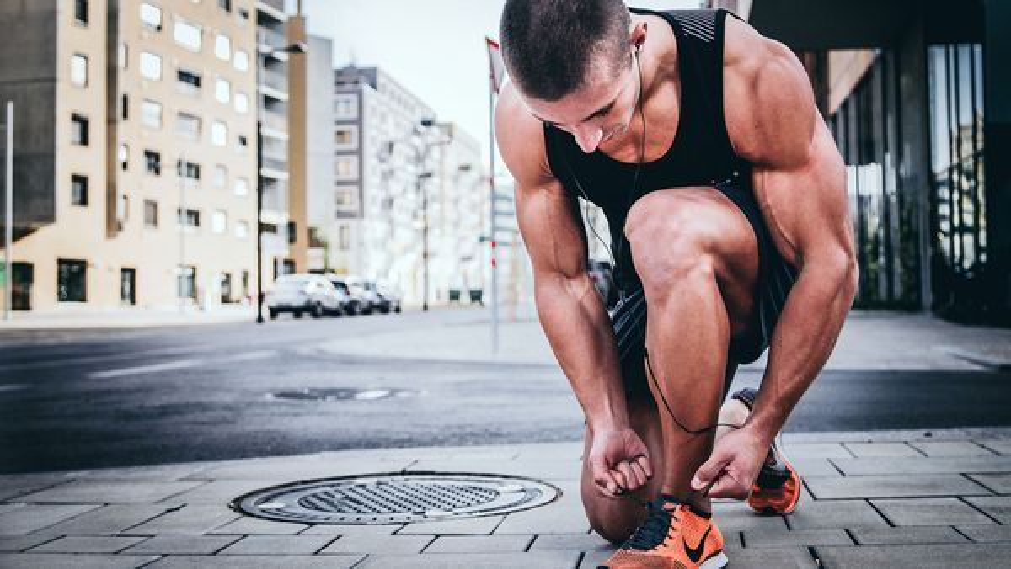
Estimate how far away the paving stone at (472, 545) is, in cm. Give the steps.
Endpoints: (430, 544), (529, 543)
True span ~ 25.2 cm
Span in the image = sqrt((529 - 430)**2 + (544 - 543)**2) = 99 px
Focal length ~ 1090 px
Distance = focal length * true span / span in the image = 1090 * 25.2 / 99 = 277.5 cm
